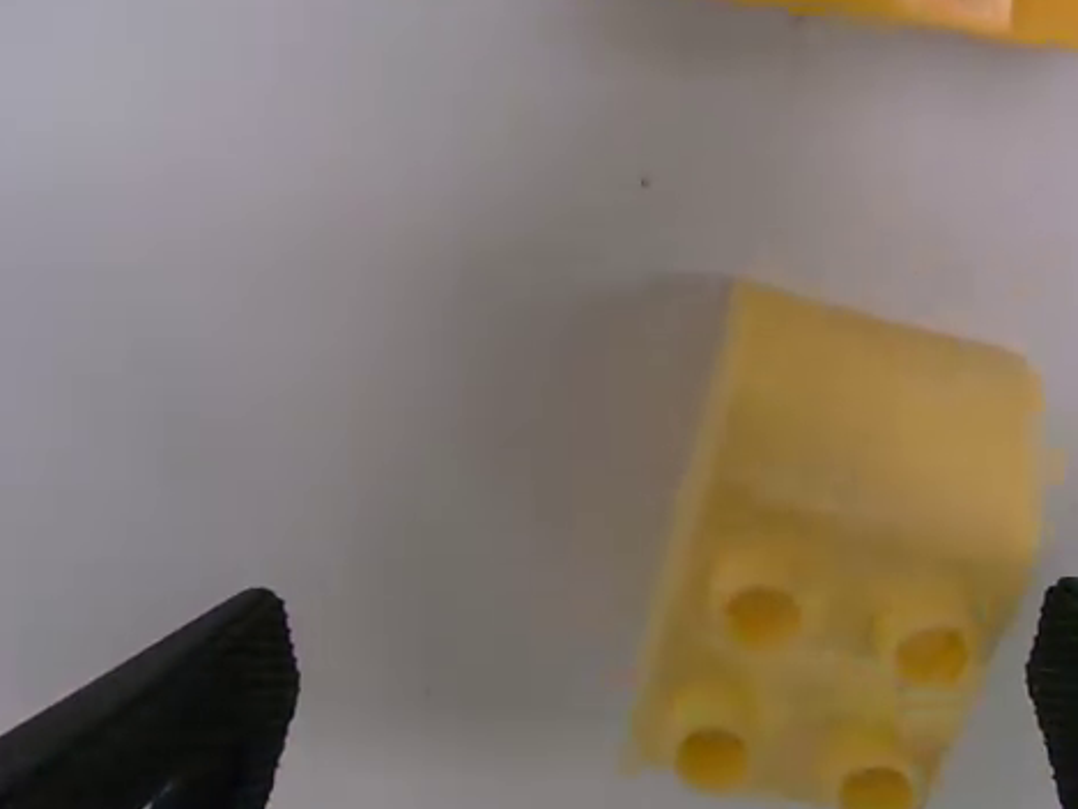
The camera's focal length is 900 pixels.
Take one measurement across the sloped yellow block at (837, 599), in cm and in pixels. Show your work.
Actual size ≈ 4.9 cm
Opposite edges: (787, 798), (908, 326)
Size in pixels = √((908 - 787)² + (798 - 326)²) = 487 px
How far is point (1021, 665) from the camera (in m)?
0.11
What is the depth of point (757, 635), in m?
0.09
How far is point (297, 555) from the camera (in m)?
0.11
